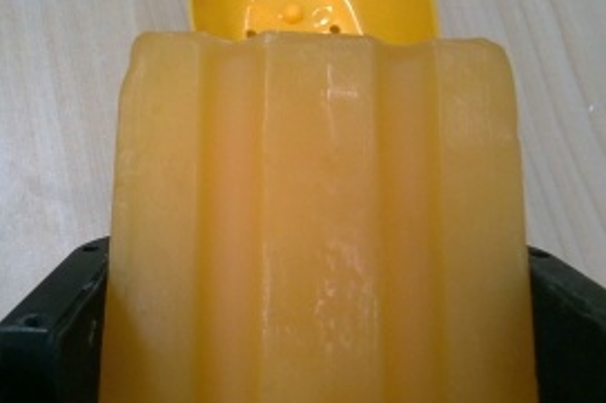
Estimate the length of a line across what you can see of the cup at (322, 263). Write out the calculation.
True span ≈ 6.6 cm
Endpoints: (110, 263), (526, 263)
Span in pixels = 526 − 110 = 416 px
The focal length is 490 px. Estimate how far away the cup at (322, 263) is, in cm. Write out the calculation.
Distance from the camera = focal length × true span / span in pixels = 490 × 6.6 / 416 = 7.8 cm
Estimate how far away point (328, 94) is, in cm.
7.7
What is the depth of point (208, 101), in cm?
7.9
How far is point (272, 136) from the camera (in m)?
0.076
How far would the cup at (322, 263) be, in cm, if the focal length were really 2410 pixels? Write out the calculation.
Distance from the camera = focal length × true span / span in pixels = 2410 × 6.6 / 416 = 38.2 cm
